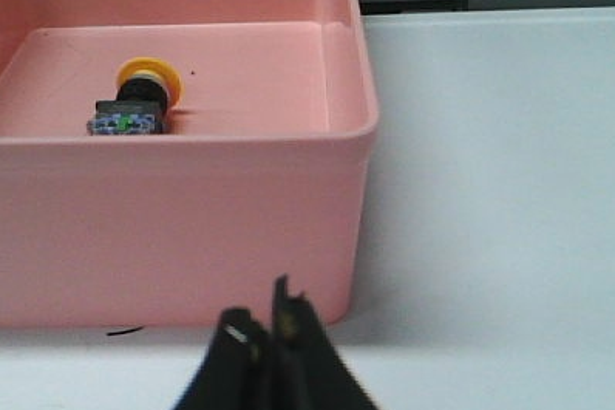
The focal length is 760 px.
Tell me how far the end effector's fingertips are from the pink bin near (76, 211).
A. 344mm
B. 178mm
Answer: B
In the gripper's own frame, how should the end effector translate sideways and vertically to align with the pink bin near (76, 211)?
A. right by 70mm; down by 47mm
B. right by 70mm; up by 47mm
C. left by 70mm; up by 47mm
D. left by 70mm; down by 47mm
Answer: D
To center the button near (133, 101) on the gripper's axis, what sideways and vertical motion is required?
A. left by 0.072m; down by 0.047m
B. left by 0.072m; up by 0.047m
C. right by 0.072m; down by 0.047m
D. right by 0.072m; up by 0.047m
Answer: A
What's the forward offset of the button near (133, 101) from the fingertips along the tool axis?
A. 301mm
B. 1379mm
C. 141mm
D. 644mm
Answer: A
